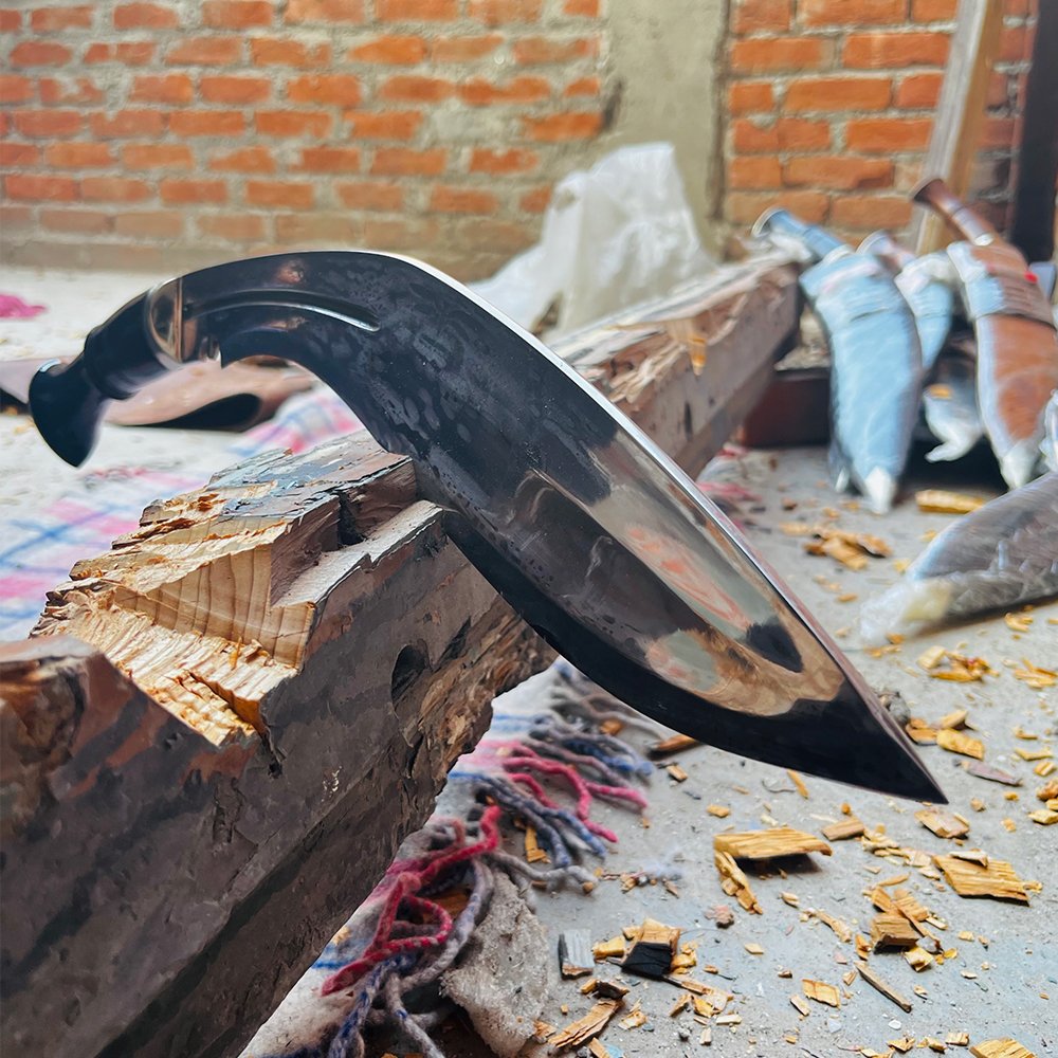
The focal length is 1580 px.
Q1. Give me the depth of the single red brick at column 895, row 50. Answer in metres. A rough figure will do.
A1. 3.34

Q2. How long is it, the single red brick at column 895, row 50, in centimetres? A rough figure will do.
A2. 22

